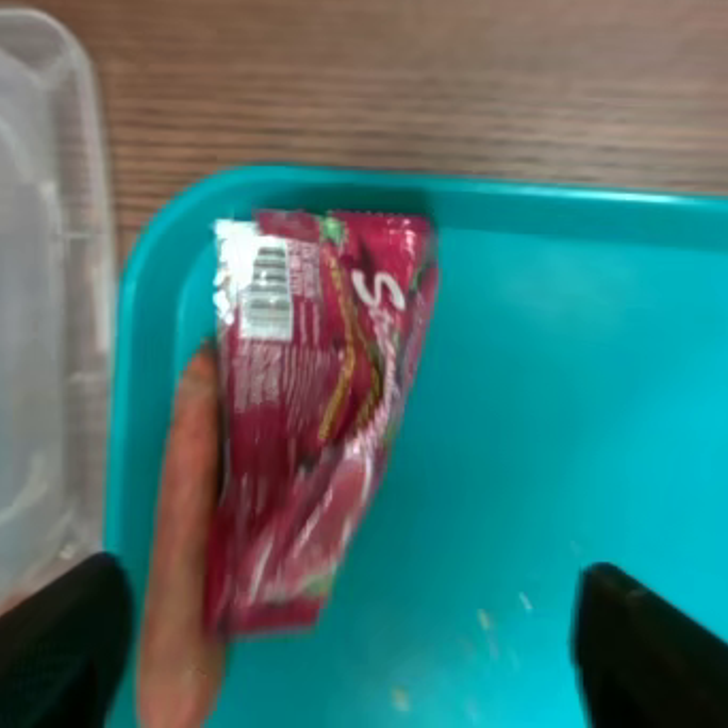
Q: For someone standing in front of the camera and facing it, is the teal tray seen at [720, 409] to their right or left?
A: left
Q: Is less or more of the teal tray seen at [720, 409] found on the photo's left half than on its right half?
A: less
